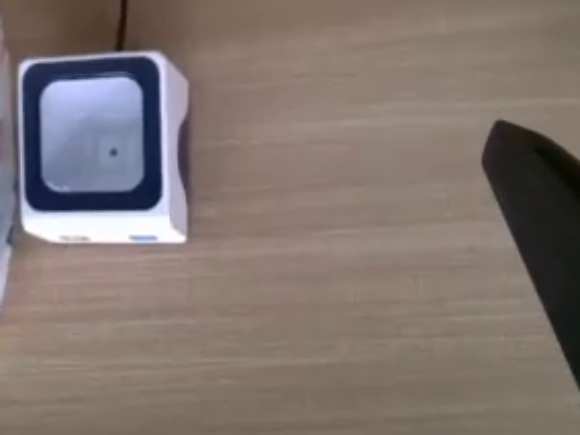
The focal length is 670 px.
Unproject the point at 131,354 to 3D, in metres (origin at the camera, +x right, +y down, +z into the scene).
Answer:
(-0.102, 0.088, 0.419)

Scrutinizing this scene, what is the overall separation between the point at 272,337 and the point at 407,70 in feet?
0.62

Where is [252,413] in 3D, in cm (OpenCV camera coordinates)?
(-2.5, 11.9, 41.4)

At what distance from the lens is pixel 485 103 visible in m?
0.43

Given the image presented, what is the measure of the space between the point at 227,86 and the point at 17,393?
0.805ft

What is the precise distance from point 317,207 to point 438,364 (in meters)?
0.12

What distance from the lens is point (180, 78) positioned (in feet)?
1.38

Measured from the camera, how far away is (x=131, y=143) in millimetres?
376

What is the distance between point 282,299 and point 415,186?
0.349 feet

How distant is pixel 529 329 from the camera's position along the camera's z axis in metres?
0.42

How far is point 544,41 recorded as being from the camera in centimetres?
43.6

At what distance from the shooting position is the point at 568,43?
43.5cm

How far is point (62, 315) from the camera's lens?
423 mm

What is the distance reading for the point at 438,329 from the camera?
41.7 cm

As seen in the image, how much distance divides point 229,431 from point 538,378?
17.9 cm

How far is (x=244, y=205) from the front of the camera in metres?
0.43

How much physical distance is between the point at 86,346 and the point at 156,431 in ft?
0.23

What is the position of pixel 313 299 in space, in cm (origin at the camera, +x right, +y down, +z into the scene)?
(1.2, 5.0, 42.1)
